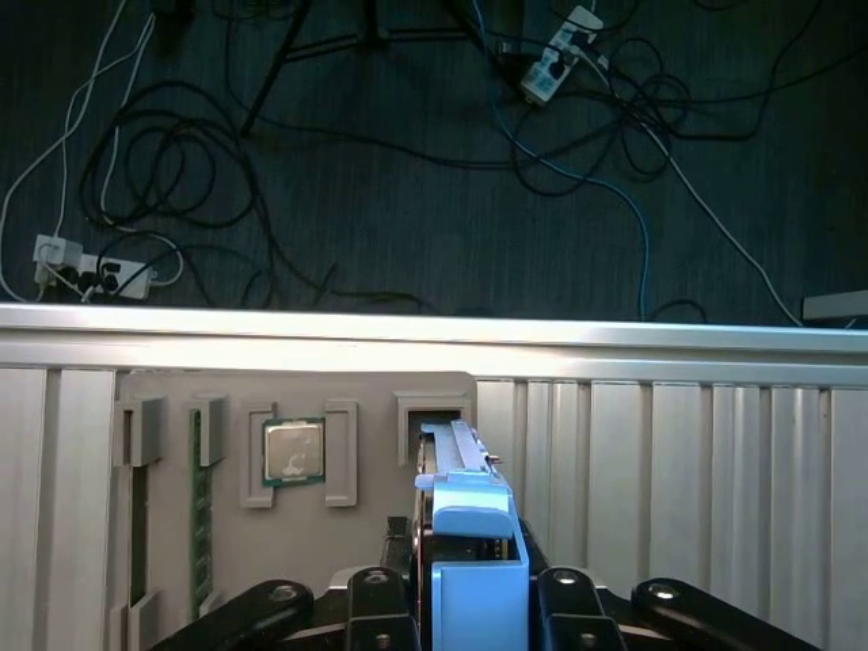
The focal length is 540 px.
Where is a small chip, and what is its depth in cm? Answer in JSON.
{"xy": [293, 441], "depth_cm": 30.2}
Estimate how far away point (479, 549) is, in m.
0.130
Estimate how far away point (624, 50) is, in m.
1.198
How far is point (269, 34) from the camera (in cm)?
115.5
